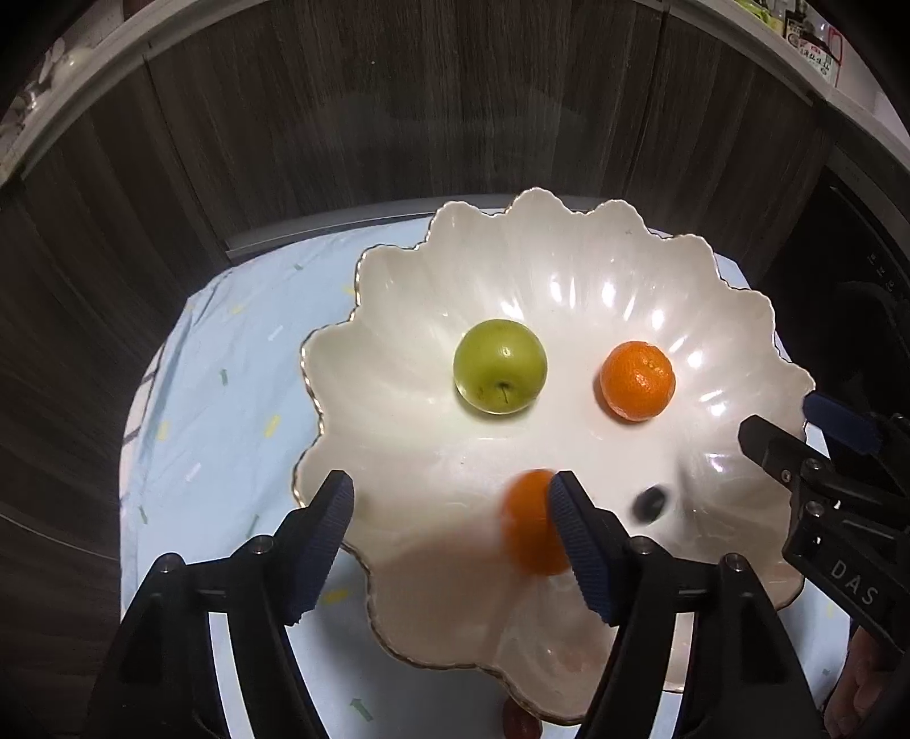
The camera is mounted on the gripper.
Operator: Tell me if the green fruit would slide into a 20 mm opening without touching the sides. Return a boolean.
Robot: False
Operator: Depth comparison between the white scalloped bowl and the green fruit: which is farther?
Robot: white scalloped bowl
